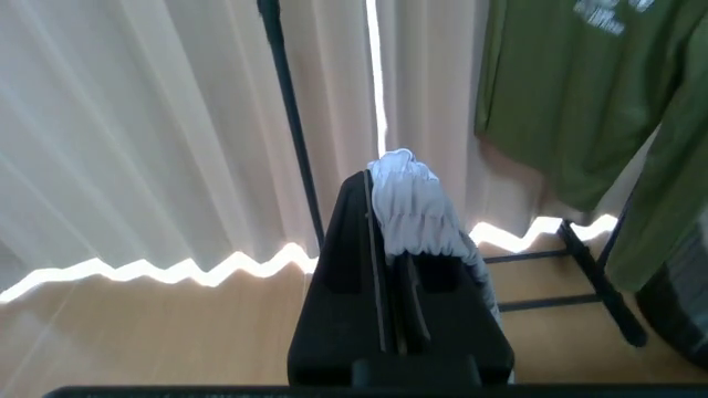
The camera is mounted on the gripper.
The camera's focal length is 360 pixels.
What distance separates the point at [694, 360] from the camera?
[A] 19.1 cm
[B] 39.4 cm
[C] 81.3 cm
[D] 167.8 cm
[C] 81.3 cm
If I'm looking through this camera, how far away is the point at [589, 205]?
[A] 45.8 cm
[B] 71.9 cm
[B] 71.9 cm
Say how far the point at [589, 205] is from the point at [694, 360].
[A] 24.5 cm
[B] 91.5 cm
[C] 47.4 cm
[D] 176.5 cm
[C] 47.4 cm
depth of the point at [52, 242]
[A] 27.8 cm
[B] 57.8 cm
[C] 120.3 cm
[C] 120.3 cm
